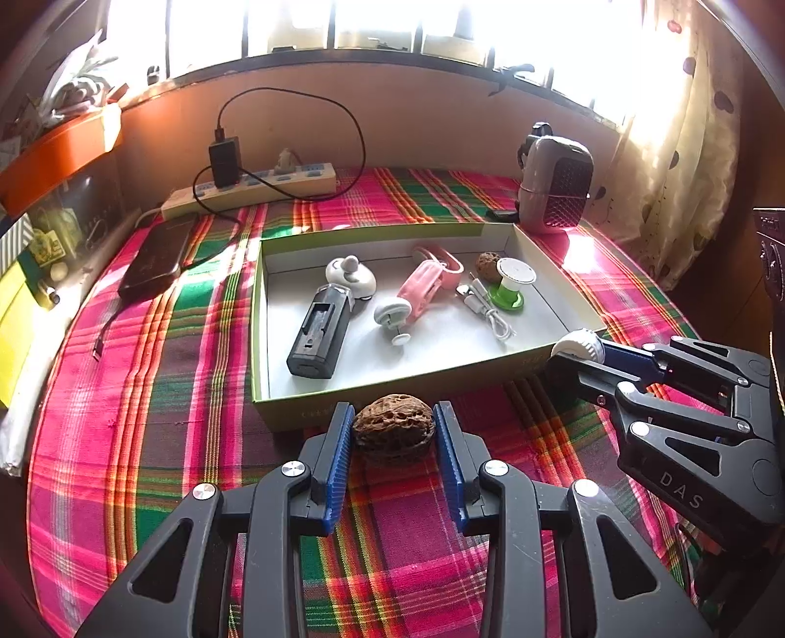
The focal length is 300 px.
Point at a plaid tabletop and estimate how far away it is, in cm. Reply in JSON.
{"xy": [147, 393], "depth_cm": 15.6}
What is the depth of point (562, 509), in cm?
6.2
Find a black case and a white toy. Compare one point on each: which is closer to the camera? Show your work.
Black case: pixel (322, 332), depth ≈ 17.7 cm
White toy: pixel (351, 278), depth ≈ 21.3 cm
Comparison: 17.7 < 21.3
Answer: black case
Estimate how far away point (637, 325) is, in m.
0.25
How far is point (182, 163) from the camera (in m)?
0.36
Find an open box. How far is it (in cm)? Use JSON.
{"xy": [344, 393], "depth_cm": 14.0}
